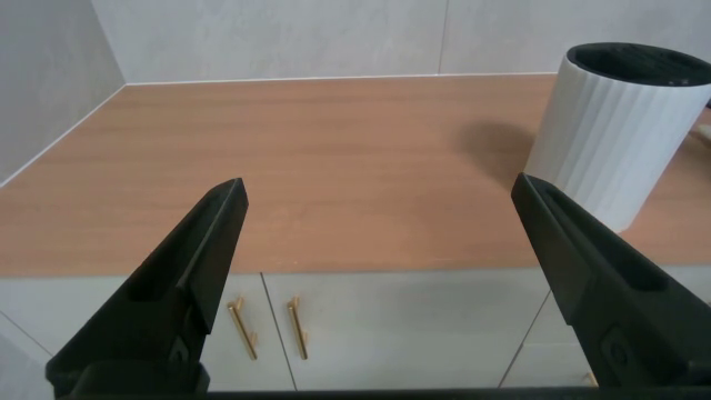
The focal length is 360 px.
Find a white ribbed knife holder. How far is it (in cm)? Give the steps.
Location: (611, 133)
Edge pixels: (556, 81), (673, 154)
Apparent span = sqrt((673 - 556)**2 + (154 - 81)**2) = 138 px
Physical span ~ 15.0 cm
Depth = focal length * physical span / apparent span = 360 * 15.0 / 138 = 39.1 cm
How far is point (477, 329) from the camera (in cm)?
57.6
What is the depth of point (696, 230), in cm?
46.6
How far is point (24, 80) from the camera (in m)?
0.64
